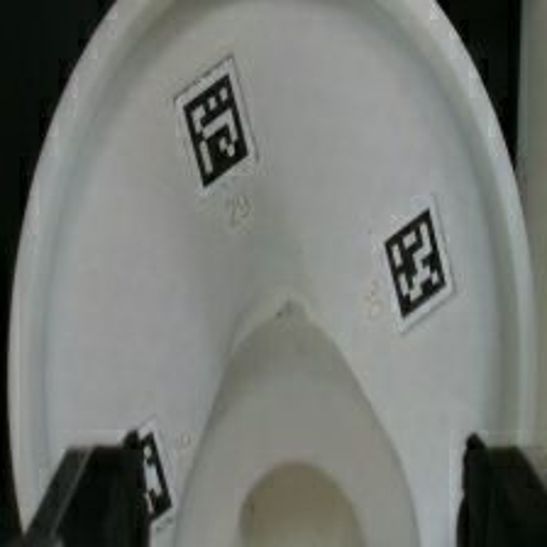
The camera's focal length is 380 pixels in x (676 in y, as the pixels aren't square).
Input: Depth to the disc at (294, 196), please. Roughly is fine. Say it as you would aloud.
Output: sixteen centimetres
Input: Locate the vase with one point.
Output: not in this picture
